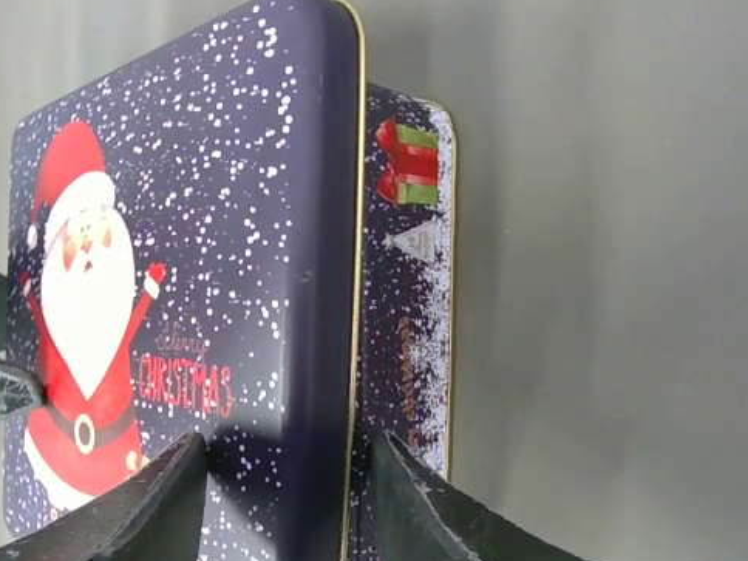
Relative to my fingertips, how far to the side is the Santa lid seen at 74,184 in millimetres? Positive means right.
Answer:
-67
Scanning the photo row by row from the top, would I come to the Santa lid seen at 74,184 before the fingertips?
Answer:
yes
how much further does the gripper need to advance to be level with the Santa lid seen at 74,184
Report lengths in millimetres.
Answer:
83
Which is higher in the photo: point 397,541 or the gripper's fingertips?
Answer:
the gripper's fingertips
